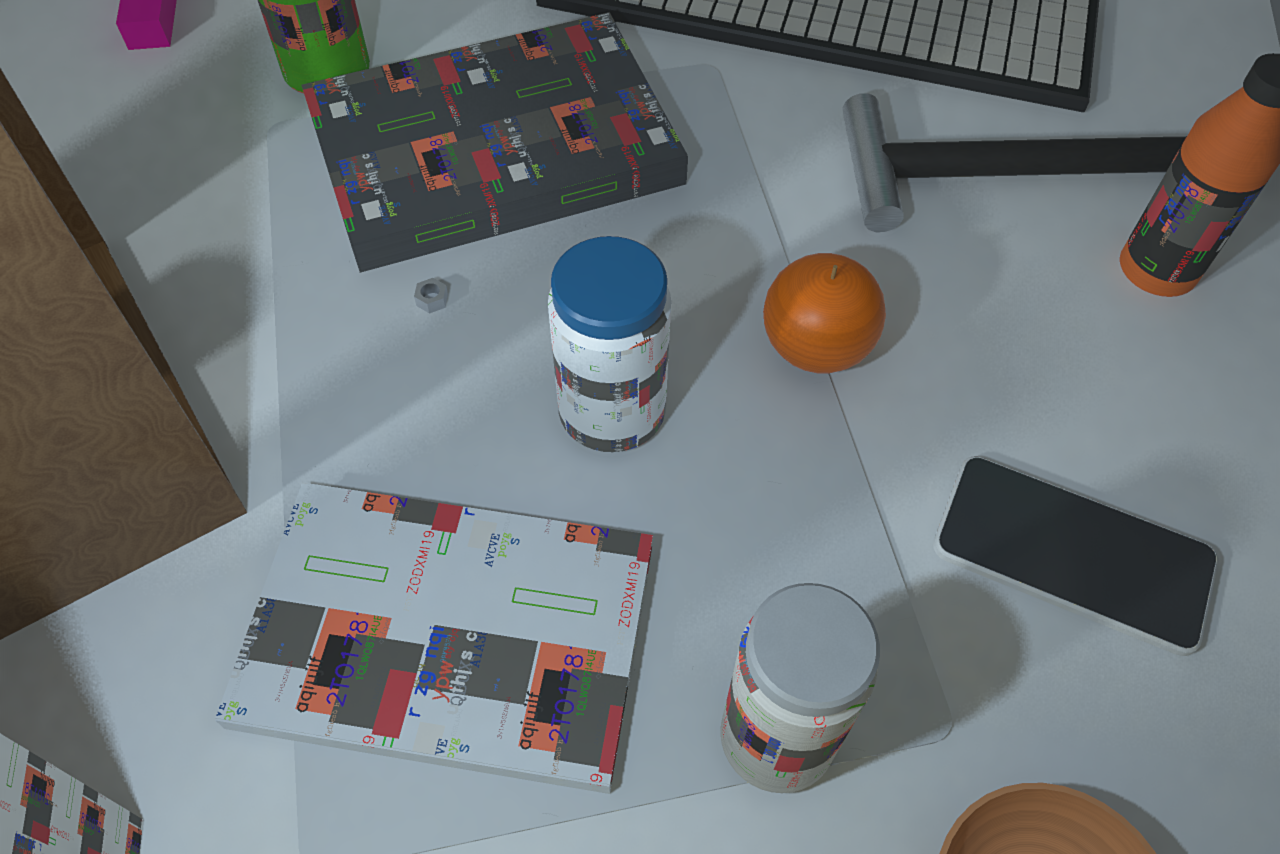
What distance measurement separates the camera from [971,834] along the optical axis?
1.771ft

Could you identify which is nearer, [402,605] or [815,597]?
[815,597]

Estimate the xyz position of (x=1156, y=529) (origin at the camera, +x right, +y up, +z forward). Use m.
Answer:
(0.299, -0.059, 0.640)

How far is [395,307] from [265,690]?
0.874 ft

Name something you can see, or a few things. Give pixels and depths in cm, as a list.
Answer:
- phone [1079,555]: 63.1 cm
- jar [798,686]: 45.3 cm

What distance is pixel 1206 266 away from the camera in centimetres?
72.1

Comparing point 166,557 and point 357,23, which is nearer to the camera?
point 166,557

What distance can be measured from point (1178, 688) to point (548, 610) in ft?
1.128

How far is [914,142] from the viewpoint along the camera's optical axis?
2.569ft

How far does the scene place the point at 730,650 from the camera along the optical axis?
60.5 centimetres

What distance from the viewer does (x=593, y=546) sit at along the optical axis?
0.620m

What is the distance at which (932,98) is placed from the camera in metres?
0.840

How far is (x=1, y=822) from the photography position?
1.393ft

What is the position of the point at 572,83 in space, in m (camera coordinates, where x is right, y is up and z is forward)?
(-0.049, 0.249, 0.802)

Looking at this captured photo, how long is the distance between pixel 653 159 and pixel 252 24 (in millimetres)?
364

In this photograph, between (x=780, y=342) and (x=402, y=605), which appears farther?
(x=780, y=342)

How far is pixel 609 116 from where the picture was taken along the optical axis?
0.784 meters

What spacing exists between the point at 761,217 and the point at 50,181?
0.461 meters
